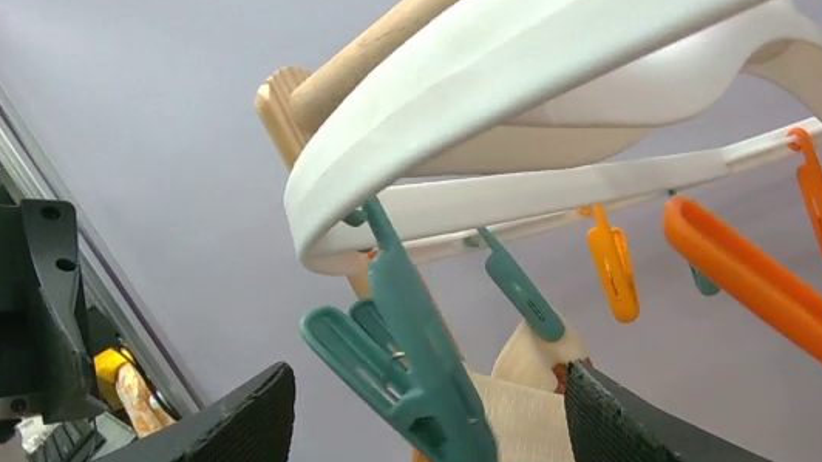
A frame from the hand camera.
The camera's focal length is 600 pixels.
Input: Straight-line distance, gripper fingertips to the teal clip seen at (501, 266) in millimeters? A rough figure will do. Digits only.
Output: 166
